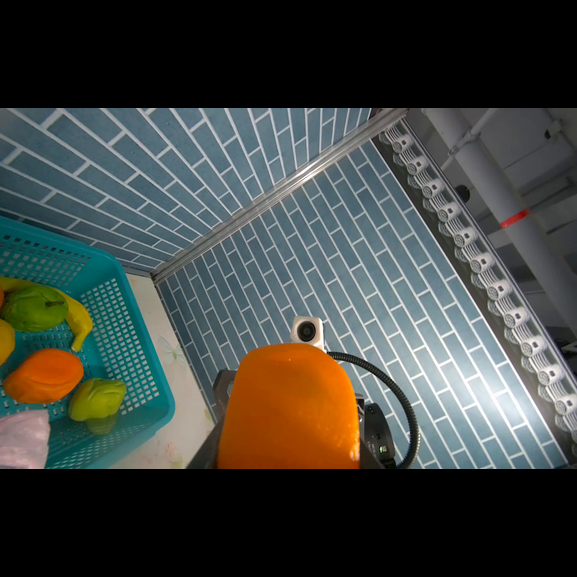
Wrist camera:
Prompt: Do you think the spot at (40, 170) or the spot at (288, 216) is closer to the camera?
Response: spot at (40, 170)

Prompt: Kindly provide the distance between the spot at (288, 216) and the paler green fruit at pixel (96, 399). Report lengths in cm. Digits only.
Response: 62.6

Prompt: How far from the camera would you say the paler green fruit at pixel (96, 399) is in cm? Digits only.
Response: 32.9

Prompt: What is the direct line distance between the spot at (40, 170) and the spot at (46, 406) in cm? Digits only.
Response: 35.4

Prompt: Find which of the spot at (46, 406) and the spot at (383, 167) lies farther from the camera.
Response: spot at (383, 167)

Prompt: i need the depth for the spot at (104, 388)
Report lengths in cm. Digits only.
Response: 34.4

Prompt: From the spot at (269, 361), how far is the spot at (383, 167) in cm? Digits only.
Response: 75.6

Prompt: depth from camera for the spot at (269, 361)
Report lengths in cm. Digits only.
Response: 7.8

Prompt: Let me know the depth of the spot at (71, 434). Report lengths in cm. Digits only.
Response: 32.6

